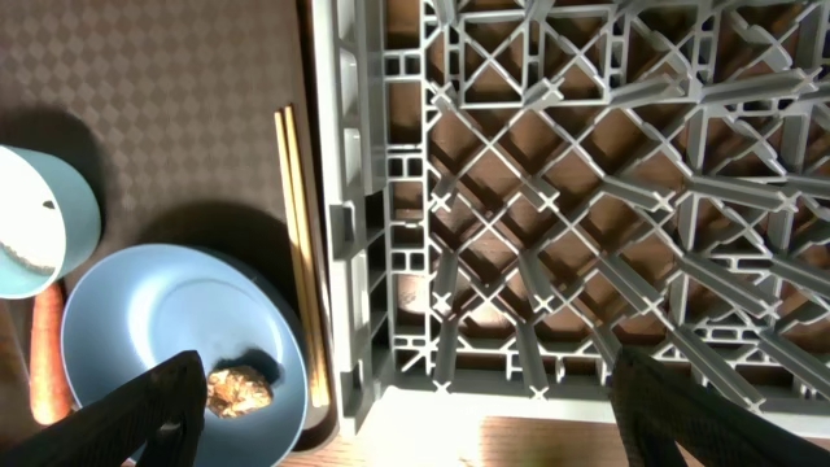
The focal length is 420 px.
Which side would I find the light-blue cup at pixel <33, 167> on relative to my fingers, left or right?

Left

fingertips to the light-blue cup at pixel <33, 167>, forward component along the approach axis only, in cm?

About 21.5 centimetres

